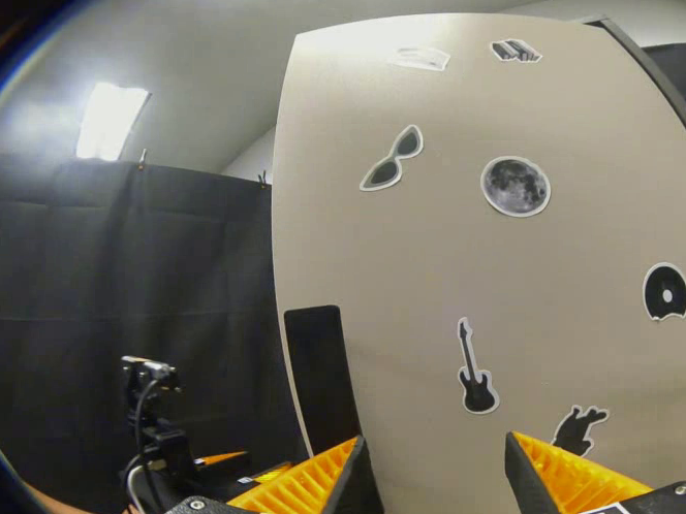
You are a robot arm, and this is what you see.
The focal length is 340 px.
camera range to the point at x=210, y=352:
87.4 cm.
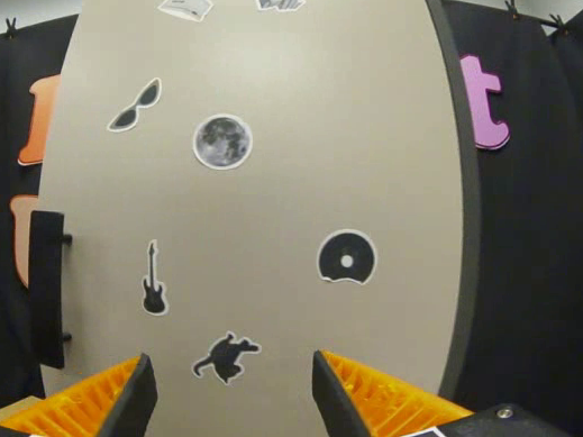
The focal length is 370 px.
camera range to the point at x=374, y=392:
11.8 cm.
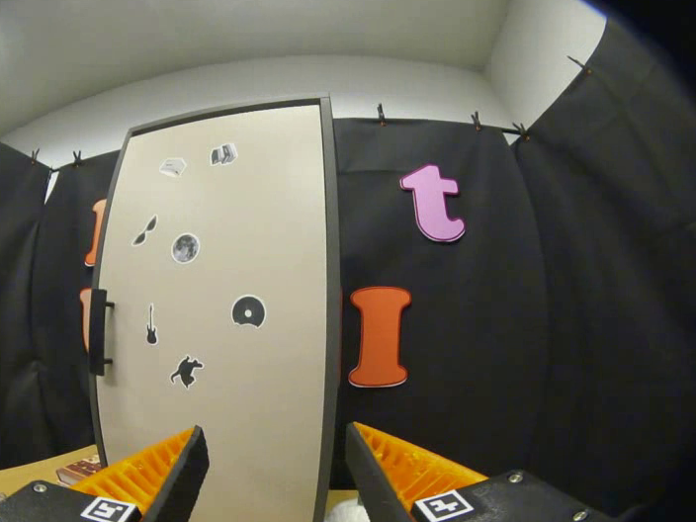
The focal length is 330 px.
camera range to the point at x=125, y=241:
36.4 cm.
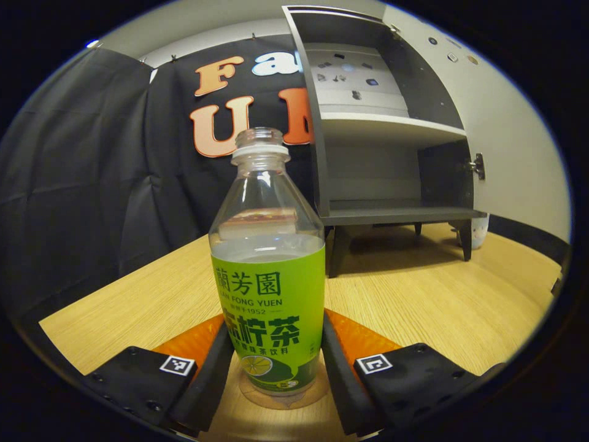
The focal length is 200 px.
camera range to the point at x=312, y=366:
10.0 cm.
